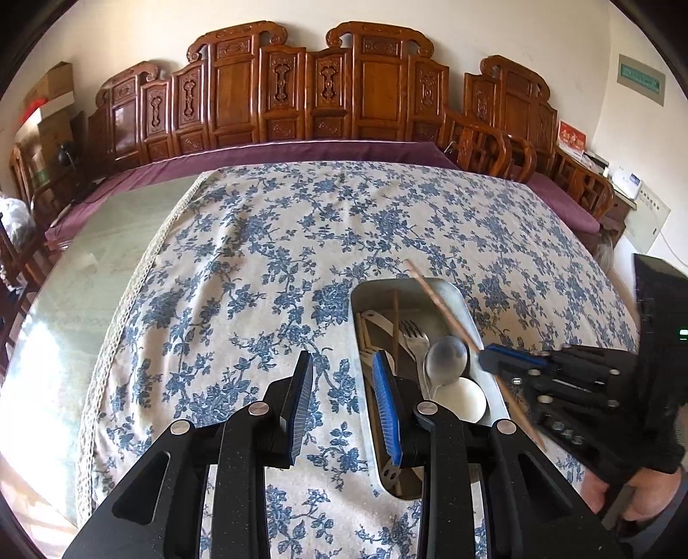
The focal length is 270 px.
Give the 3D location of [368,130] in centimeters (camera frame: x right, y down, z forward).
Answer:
(11.9, -78.2, 109.8)

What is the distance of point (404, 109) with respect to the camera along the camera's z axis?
1038 mm

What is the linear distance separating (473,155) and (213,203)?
0.962m

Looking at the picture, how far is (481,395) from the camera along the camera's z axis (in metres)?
0.218

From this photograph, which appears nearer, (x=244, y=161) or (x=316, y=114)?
(x=244, y=161)

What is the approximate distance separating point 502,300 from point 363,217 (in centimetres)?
26.8

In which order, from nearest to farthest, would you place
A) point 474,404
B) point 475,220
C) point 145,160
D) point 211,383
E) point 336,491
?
point 336,491
point 474,404
point 211,383
point 475,220
point 145,160

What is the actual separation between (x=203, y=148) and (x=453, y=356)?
141.2 centimetres

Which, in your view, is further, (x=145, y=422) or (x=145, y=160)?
(x=145, y=160)

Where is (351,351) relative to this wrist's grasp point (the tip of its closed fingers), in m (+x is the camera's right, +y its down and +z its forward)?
(0.008, 0.028, 0.148)

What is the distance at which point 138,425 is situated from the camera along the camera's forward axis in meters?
0.193

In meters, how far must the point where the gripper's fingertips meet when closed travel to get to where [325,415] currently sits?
0.130

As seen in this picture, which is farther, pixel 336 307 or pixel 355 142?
pixel 355 142

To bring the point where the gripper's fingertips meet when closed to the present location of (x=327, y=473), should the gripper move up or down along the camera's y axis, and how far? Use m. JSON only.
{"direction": "down", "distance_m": 0.124}

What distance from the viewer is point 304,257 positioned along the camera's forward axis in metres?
0.373

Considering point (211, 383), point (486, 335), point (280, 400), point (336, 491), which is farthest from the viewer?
point (486, 335)

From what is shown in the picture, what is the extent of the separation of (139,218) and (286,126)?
890mm

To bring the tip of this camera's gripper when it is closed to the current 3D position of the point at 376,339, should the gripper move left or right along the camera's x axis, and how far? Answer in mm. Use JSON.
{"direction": "right", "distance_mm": 36}

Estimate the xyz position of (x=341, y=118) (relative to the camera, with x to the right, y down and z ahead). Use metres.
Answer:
(-0.011, -0.823, 1.059)

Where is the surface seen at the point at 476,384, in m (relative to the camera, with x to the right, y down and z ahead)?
(0.134, 0.092, 0.232)

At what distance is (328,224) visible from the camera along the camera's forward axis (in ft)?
1.411

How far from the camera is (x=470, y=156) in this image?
0.889m

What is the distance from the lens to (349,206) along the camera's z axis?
0.469 m

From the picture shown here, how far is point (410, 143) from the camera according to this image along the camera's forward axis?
109.7 centimetres

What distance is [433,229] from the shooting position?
0.438m

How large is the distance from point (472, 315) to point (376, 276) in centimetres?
14.0

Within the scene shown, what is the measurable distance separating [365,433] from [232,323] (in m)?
0.193
